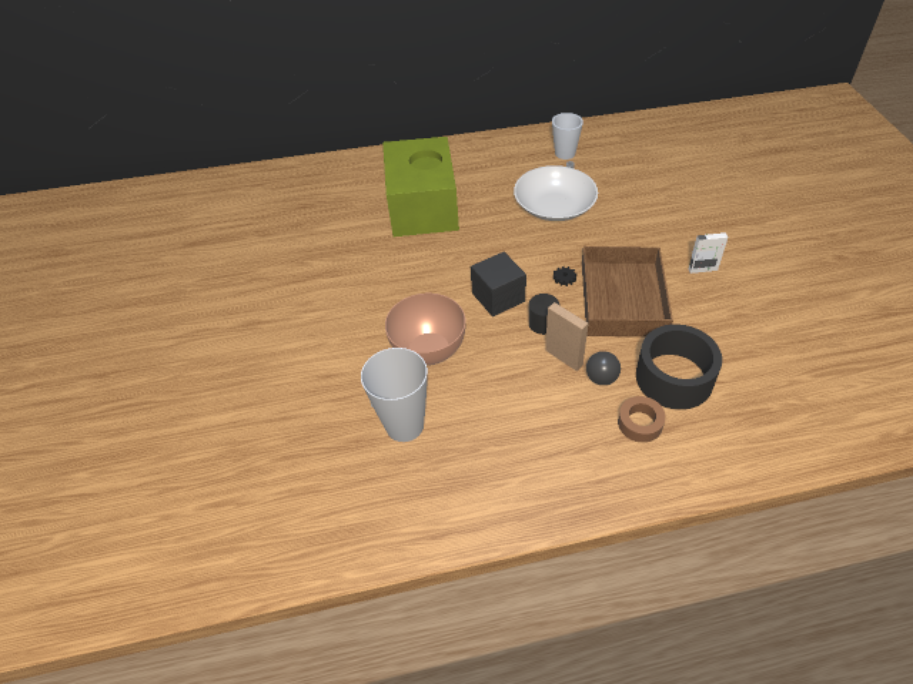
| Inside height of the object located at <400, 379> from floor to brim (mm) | 99 |
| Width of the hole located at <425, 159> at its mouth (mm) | 50 |
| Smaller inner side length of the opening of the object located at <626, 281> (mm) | 104 |
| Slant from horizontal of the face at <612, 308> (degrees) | 0 |
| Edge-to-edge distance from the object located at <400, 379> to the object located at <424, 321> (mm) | 39 |
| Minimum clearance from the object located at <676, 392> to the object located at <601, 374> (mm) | 22 |
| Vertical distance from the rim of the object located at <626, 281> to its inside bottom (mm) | 30 |
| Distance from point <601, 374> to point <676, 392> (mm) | 91 |
